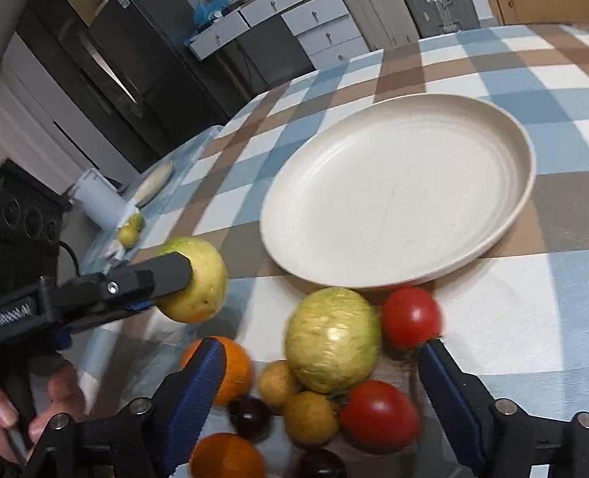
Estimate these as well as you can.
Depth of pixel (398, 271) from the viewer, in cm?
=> 17.1 centimeters
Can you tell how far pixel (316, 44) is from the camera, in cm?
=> 176.8 centimeters
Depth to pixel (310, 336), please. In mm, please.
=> 127 millimeters
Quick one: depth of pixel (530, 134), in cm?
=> 18.4 centimeters
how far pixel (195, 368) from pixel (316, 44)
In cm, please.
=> 215.9 centimeters
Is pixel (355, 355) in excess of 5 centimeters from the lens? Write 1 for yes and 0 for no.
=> 1
